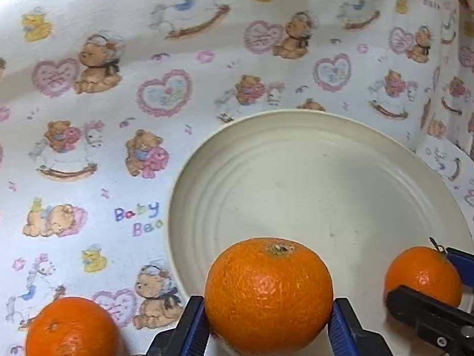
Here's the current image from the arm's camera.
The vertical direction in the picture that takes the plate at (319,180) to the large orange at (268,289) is down.
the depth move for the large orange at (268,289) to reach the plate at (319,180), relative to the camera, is farther
